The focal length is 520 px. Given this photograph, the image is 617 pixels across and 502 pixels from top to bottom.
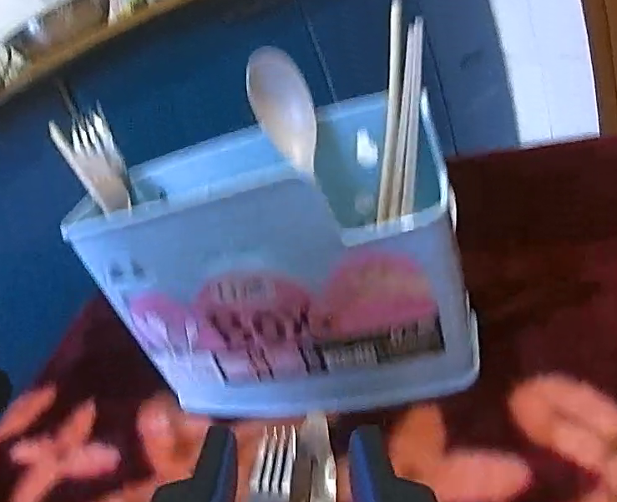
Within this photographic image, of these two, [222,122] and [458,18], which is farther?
[458,18]

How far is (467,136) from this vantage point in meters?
1.38

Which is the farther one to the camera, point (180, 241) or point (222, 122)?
point (222, 122)

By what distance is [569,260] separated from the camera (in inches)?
12.24

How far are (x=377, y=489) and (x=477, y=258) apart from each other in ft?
0.91

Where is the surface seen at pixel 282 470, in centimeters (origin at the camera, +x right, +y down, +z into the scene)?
(-1.3, 11.1, 24.3)

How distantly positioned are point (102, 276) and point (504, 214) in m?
0.29

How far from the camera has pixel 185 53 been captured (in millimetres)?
760

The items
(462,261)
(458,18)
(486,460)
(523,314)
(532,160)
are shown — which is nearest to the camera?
(486,460)

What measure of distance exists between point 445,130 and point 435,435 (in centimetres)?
116.9

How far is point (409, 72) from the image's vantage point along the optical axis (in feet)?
0.74

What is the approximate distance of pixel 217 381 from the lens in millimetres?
285

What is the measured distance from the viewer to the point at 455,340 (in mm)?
246

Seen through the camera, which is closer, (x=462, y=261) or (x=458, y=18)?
(x=462, y=261)

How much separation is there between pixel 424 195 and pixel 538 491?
147 mm

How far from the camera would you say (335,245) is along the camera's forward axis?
217mm

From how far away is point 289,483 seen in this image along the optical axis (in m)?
0.23

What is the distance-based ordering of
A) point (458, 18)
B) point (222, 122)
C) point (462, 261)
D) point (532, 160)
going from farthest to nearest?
point (458, 18) > point (222, 122) > point (532, 160) > point (462, 261)

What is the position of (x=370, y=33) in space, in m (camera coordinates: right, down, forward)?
(0.135, -0.474, 1.041)

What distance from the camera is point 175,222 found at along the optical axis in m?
0.22

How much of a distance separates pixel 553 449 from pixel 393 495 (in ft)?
0.51

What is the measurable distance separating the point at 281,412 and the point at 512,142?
1.53 meters

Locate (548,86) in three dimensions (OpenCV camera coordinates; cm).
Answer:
(74.8, -53.3, 143.3)
